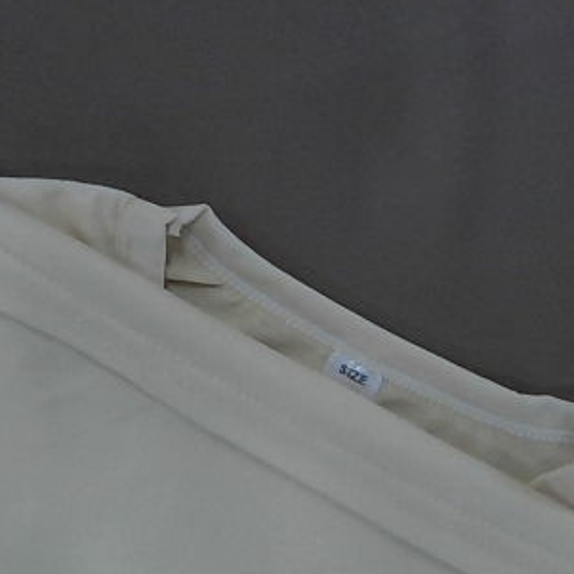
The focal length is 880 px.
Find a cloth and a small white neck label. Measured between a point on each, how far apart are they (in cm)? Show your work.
Cloth: pixel (31, 422), depth ≈ 32.2 cm
Small white neck label: pixel (344, 369), depth ≈ 31.0 cm
Difference in the image plane ≈ 11.6 cm
Depth difference = 32.2 - 31.0 = 1.2 cm
Total distance = √(difference in the image plane² + depth difference²) = √(11.6² + 1.2²) = 11.7 cm
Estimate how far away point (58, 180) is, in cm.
30.6
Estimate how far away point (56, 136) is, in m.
0.30
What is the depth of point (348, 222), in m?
0.30
